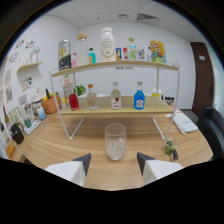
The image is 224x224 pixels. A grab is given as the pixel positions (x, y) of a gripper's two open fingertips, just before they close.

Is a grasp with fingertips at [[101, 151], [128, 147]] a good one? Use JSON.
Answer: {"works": false, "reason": "misses"}

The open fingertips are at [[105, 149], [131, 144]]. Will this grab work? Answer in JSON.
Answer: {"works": false, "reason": "slips"}

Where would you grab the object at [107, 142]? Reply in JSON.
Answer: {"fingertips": [[102, 137], [128, 135]]}

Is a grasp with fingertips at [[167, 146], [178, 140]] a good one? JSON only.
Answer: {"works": false, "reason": "finger_hits_object"}

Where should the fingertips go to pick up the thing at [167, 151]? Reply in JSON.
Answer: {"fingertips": [[161, 151], [179, 152]]}

